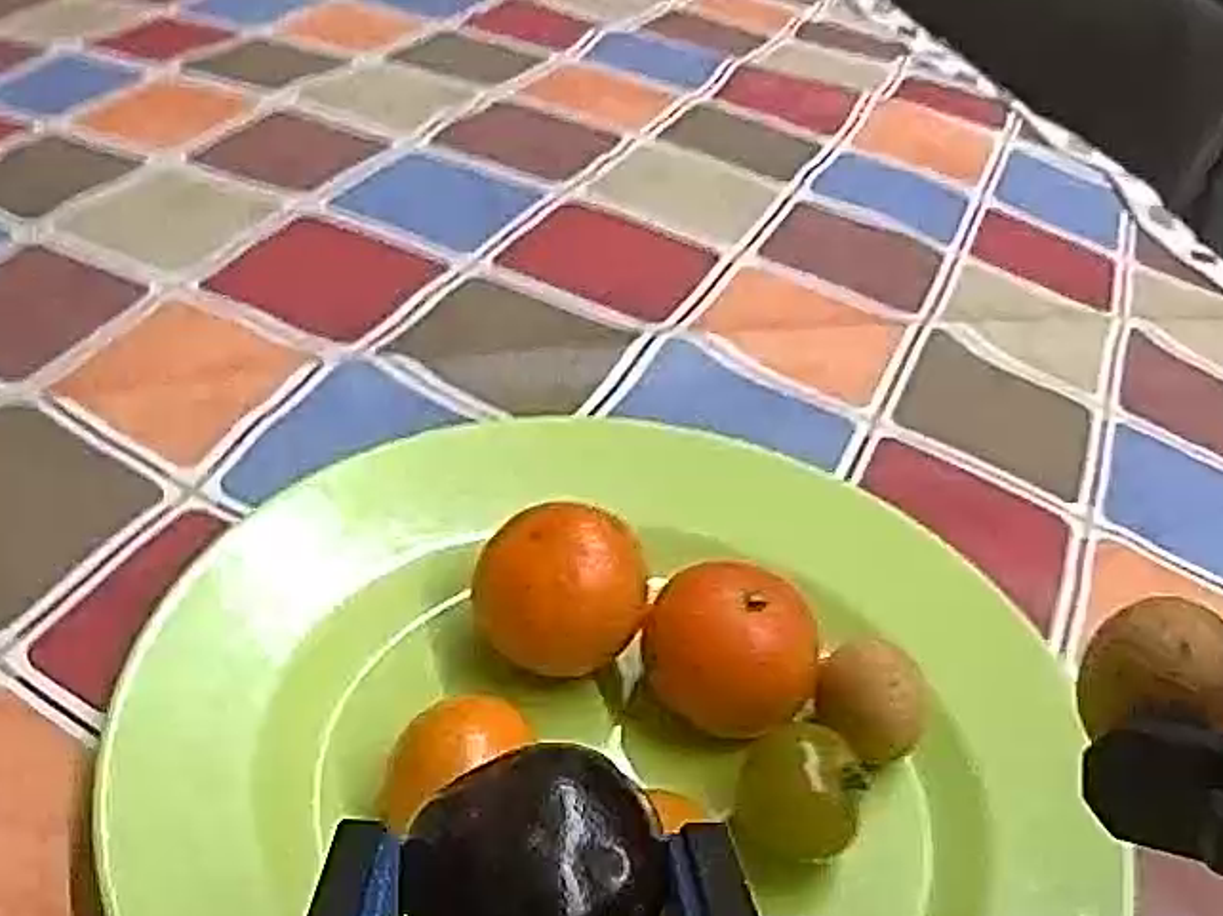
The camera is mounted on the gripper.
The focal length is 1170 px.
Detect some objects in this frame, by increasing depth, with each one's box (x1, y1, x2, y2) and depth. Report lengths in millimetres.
1. orange tangerine: [379, 695, 537, 834]; 222 mm
2. yellow-green small fruit: [730, 722, 871, 863]; 228 mm
3. yellow-green small fruit: [813, 638, 932, 767]; 250 mm

